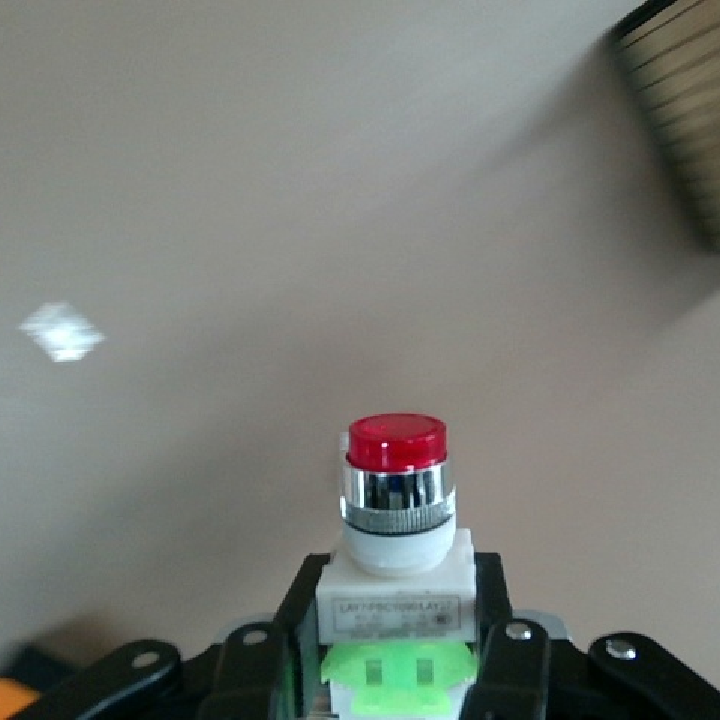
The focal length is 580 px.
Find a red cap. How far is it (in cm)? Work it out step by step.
Pixel: (393, 441)
Edges: (350, 443), (446, 443)
Apparent size = 446 - 350 = 96 px
True size: about 2.3 cm
Distance from the camera = focal length * true size / apparent size = 580 * 2.3 / 96 = 13.9 cm
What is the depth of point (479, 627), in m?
0.13
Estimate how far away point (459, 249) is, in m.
0.37
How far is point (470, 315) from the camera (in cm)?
37.9
